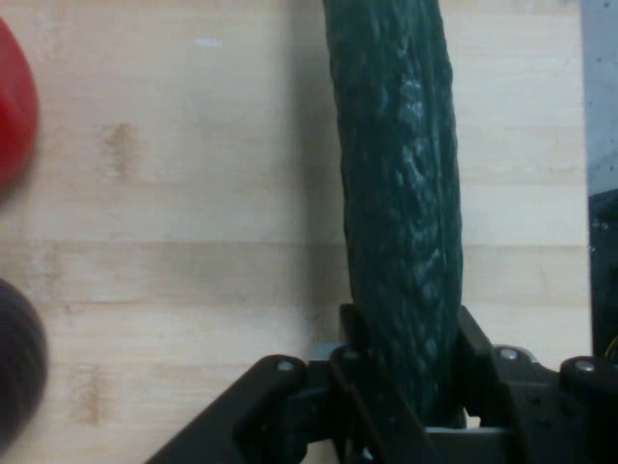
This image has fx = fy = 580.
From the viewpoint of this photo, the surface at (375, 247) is 151 millimetres away.
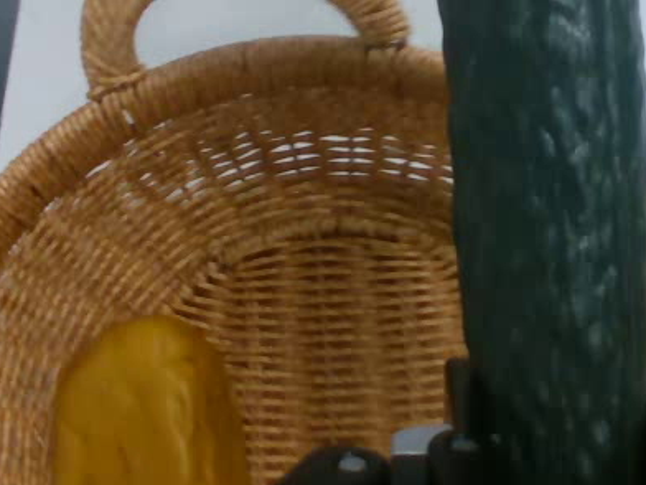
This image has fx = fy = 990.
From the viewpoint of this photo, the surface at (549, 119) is 133 millimetres away.
